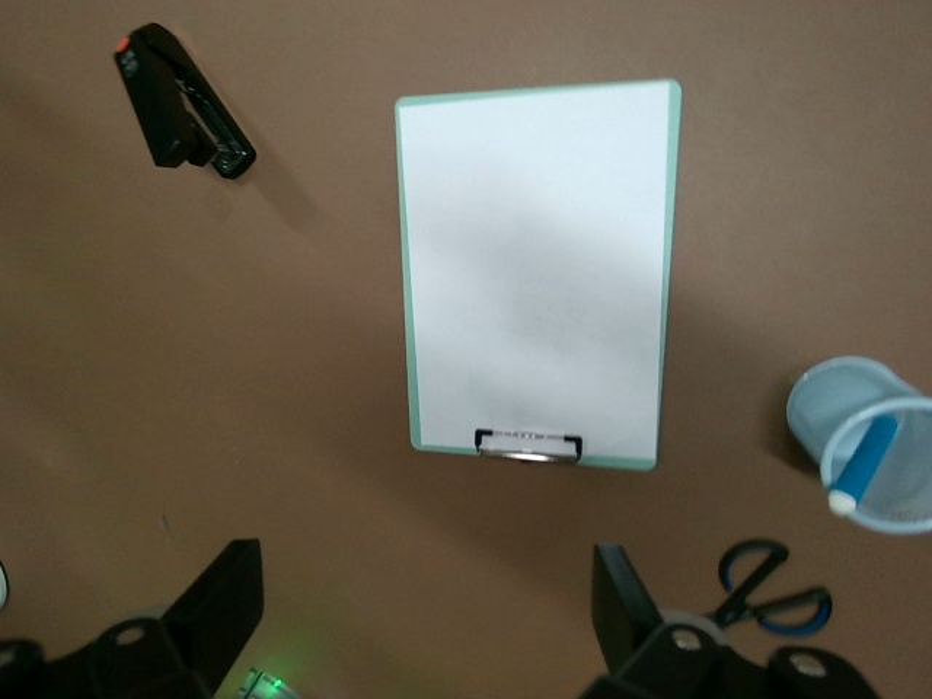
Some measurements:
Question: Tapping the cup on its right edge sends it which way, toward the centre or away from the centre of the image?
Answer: Toward the centre.

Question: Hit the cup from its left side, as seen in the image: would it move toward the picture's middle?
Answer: No.

